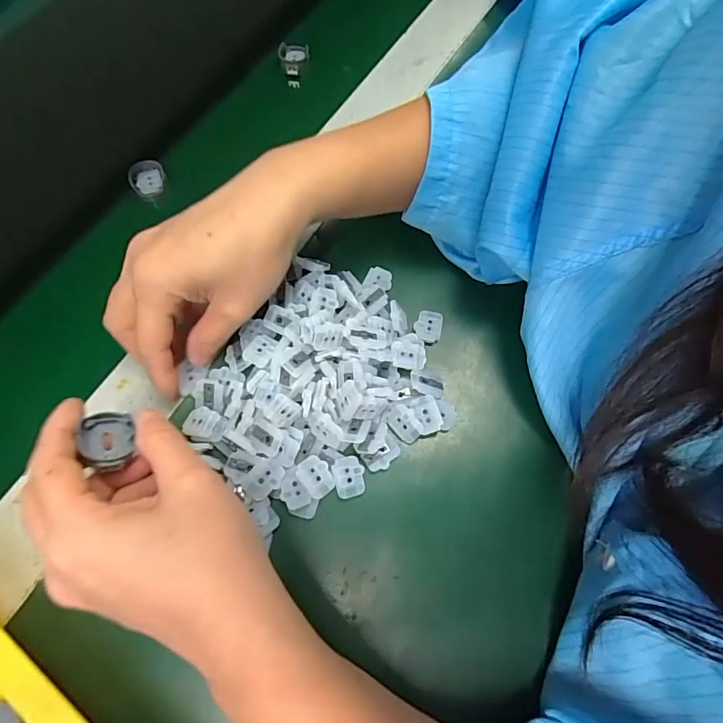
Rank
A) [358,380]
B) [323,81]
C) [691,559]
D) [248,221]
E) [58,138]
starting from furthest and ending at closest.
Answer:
1. [58,138]
2. [323,81]
3. [358,380]
4. [248,221]
5. [691,559]

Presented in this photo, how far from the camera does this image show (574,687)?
0.204 meters

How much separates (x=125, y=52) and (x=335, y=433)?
2.737 feet

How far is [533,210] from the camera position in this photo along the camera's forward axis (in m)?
0.250

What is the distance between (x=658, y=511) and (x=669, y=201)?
0.138 metres

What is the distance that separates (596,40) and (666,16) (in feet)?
0.095

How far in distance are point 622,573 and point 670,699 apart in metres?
0.045

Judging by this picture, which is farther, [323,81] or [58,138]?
[58,138]

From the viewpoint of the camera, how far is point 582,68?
0.224 metres

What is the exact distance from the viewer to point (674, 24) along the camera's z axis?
209mm

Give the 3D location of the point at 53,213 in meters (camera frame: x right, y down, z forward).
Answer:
(-0.603, -0.291, 0.890)

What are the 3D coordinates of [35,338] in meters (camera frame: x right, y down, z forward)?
(-0.241, -0.017, 0.335)

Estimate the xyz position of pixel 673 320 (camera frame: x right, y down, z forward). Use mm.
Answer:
(117, -15, 171)

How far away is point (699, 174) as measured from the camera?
0.198 meters

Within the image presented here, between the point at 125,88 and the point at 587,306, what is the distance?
89.0 cm

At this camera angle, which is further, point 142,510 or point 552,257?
point 552,257

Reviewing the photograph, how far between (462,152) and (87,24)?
758mm

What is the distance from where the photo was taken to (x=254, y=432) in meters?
0.255

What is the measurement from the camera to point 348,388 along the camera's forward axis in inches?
9.74

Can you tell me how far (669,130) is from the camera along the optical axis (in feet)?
0.646

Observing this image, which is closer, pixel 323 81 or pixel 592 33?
pixel 592 33

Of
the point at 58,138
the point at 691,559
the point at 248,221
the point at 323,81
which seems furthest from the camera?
the point at 58,138

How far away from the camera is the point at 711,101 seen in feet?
0.616
